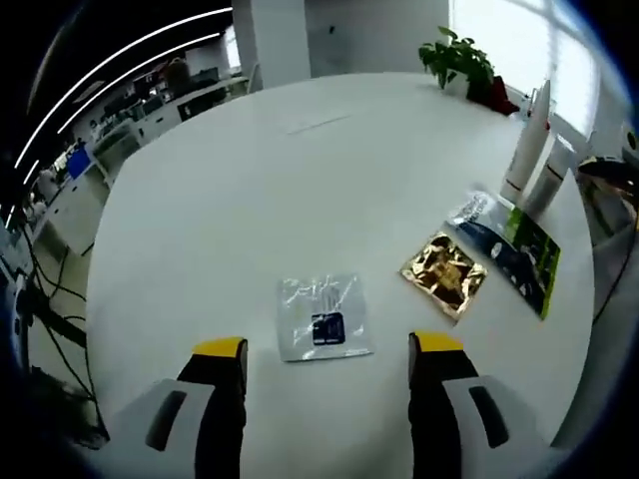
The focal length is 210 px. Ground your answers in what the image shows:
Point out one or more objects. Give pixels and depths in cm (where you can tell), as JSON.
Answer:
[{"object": "gold sachet", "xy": [444, 274], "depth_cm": 15.6}, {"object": "round white table", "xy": [250, 181], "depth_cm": 25.7}, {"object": "clear sachet", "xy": [321, 316]}, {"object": "potted plant", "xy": [459, 66]}, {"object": "dark-and-green pouch", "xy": [509, 249]}]

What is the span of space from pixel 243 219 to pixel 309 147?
161 millimetres

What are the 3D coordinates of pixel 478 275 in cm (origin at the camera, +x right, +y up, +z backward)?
(13.8, -3.3, -15.0)

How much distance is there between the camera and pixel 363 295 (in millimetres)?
153

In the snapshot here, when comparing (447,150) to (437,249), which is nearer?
(437,249)

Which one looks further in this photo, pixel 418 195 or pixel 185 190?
pixel 185 190

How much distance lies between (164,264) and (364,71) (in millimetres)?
3193

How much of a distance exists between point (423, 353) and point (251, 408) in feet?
0.382

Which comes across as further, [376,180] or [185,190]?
[185,190]

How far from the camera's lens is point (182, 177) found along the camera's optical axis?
29.4 centimetres

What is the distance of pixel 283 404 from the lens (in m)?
0.106

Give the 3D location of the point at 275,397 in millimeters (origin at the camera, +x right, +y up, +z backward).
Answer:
(-33, -105, -109)

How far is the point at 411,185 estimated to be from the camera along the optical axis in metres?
0.230

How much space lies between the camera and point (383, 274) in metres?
0.162

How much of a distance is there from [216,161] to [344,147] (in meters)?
0.215

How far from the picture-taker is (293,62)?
6.629 feet

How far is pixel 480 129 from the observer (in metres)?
0.377

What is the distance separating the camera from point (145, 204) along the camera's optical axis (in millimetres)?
263
